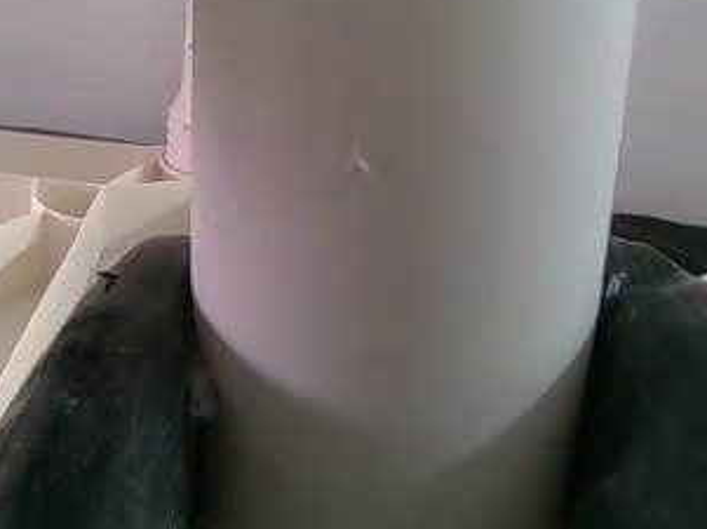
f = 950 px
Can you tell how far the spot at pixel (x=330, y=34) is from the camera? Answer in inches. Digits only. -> 2.5
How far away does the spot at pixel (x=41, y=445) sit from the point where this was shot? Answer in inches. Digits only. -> 2.4
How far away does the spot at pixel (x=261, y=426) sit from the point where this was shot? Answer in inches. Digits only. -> 2.8
